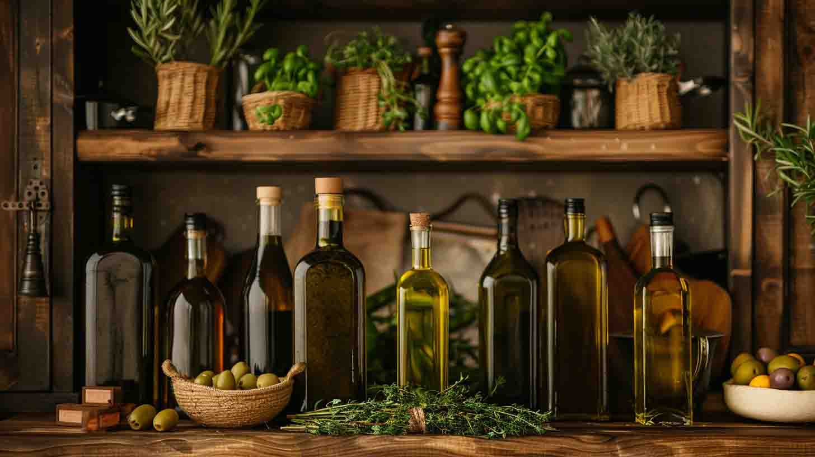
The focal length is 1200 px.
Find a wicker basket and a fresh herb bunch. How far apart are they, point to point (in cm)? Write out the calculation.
Wicker basket: pixel (232, 401), depth ≈ 151.8 cm
Fresh herb bunch: pixel (424, 414), depth ≈ 151.1 cm
Gap across the image ≈ 24.3 cm
Depth gap = 151.8 - 151.1 = 0.7 cm
Distance = √(gap across the image² + depth gap²) = √(24.3² + 0.7²) = 24.3 cm
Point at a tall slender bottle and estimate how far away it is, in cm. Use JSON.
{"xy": [329, 310], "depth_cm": 159.3}
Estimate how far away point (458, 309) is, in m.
1.865
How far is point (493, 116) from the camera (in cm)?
167.7
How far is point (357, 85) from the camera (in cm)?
173.5
